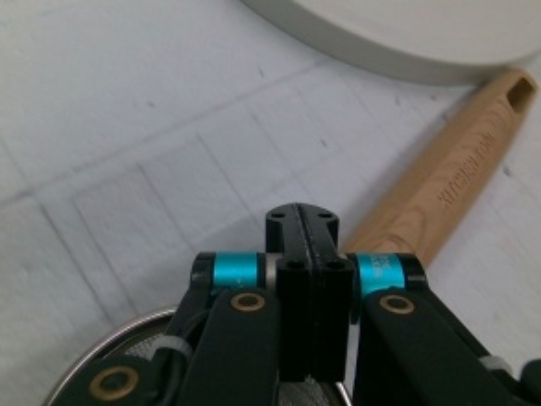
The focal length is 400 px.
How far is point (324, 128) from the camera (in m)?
0.133
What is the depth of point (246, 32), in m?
0.138
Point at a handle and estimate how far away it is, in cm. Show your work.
Location: (451, 176)
Edges: (422, 150), (477, 197)
Size in pixels = √((477 − 422)² + (197 − 150)²) = 72 px
Physical size ≈ 2.4 cm
Depth = focal length × physical size / size in pixels = 400 × 2.4 / 72 = 13.3 cm
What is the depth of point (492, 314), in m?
0.127
